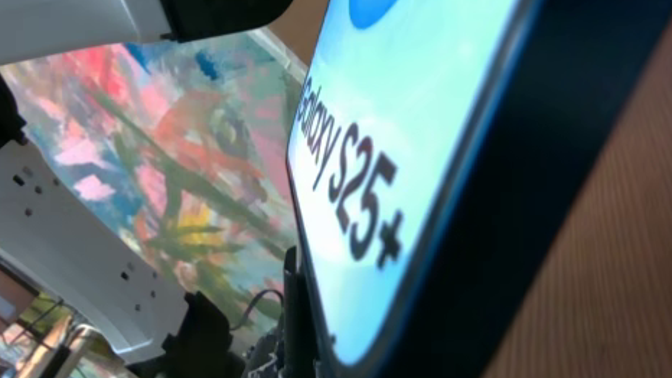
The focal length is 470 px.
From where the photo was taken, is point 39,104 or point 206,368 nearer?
point 206,368

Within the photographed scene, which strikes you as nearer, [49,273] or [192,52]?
[49,273]

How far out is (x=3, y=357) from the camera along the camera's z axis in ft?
7.755

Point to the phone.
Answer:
(437,126)

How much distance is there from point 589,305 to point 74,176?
1.281 meters

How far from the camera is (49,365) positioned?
49.40 inches

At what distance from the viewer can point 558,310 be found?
13.40 inches

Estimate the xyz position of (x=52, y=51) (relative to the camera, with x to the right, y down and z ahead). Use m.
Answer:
(-0.136, -0.066, 0.212)

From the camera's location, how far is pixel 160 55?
2.942ft

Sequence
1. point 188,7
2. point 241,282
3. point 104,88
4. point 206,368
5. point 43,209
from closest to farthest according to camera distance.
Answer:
point 188,7
point 43,209
point 206,368
point 104,88
point 241,282

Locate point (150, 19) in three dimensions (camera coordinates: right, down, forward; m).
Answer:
(-0.078, -0.071, 0.190)

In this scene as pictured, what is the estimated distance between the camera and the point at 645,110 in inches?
16.16

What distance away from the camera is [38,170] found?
0.313 metres

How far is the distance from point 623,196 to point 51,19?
0.389 m

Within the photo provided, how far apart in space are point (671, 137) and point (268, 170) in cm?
78.5

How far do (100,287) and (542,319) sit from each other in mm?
324

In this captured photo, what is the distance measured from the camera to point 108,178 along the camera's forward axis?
1204 mm

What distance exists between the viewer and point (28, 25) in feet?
0.657
